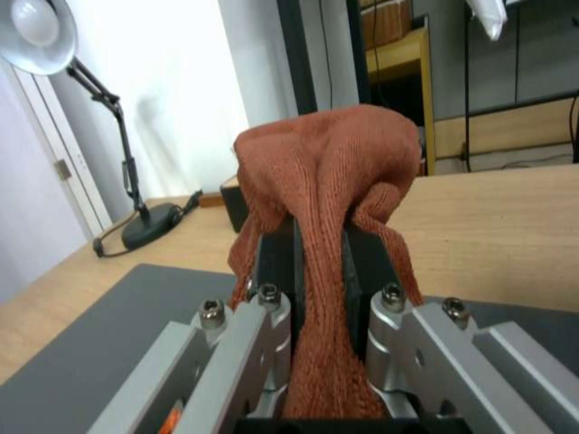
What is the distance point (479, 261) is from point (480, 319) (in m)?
0.083

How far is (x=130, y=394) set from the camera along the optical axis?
6.2 cm

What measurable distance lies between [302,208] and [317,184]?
0.012 meters

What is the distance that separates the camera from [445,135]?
2203 millimetres

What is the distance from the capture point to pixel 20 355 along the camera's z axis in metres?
0.507

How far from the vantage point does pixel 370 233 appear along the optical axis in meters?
0.113

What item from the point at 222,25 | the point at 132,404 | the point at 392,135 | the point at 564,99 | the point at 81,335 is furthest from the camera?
the point at 564,99

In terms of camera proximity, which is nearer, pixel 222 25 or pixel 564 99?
pixel 222 25

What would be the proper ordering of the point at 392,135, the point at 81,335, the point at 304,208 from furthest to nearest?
the point at 81,335
the point at 392,135
the point at 304,208

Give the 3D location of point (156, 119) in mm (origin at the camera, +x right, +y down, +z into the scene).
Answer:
(-386, -219, 845)

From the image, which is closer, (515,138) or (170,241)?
(170,241)

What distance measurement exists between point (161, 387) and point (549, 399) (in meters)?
0.082

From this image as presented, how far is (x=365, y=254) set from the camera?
0.340ft

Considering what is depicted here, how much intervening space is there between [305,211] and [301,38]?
26.58 inches

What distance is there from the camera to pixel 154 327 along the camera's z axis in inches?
17.80

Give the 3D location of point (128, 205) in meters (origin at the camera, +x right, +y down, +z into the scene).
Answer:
(-0.607, -0.040, 1.099)

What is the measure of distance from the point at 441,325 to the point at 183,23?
2.447ft

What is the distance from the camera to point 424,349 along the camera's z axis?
0.073 metres

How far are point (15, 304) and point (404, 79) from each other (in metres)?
2.119

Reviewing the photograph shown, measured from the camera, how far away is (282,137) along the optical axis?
0.149 meters

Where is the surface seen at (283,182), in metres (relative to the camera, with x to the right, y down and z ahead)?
(-0.003, -0.012, 0.131)

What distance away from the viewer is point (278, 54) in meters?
0.759

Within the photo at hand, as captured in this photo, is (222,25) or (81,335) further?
(222,25)
